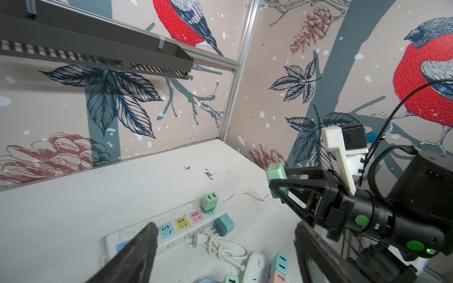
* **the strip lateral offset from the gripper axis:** Left 5 inches
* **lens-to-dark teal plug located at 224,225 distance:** 18 inches
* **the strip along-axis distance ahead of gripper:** 8 inches
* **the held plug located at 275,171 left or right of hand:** Right
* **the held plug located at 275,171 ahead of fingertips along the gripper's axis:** 6 inches
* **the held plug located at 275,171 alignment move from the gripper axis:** Right 3 inches, down 3 inches
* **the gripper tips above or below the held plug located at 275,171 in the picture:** Below
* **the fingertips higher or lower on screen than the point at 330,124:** Lower
